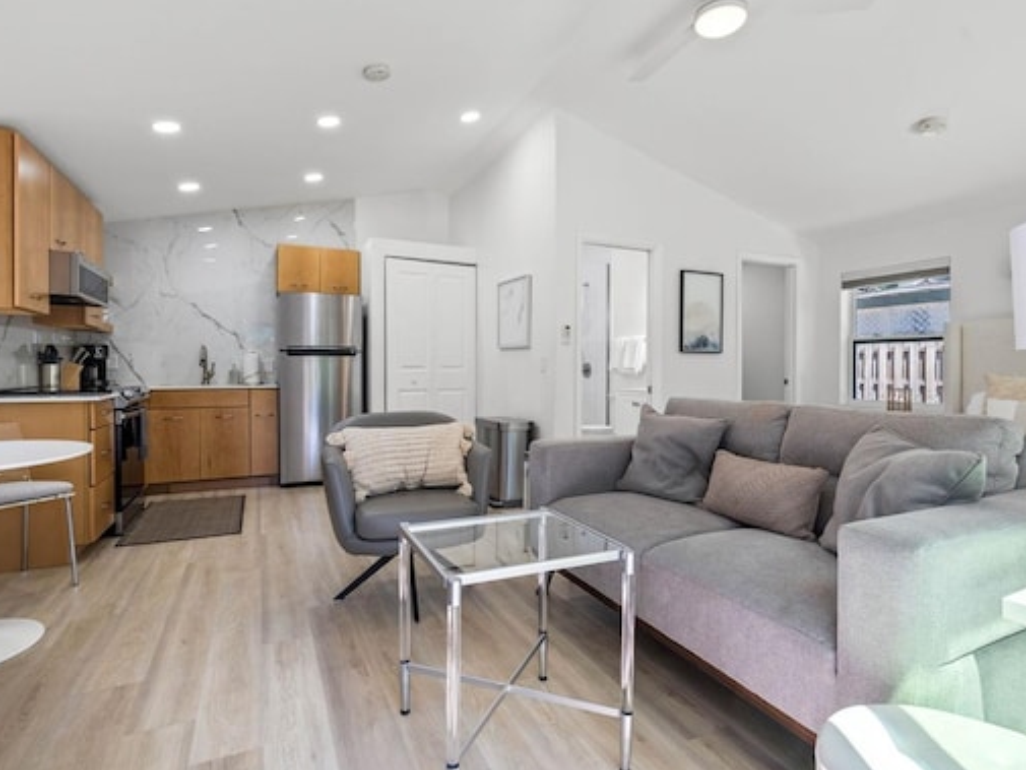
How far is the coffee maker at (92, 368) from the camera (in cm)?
443.4
